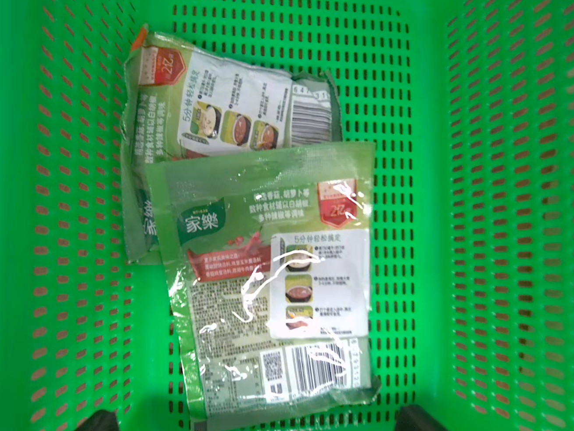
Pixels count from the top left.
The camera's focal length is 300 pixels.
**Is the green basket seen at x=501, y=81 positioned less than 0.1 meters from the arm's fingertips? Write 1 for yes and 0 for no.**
0

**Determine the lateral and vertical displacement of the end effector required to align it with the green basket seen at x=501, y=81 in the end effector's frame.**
0.139 meters to the right, then 0.092 meters up

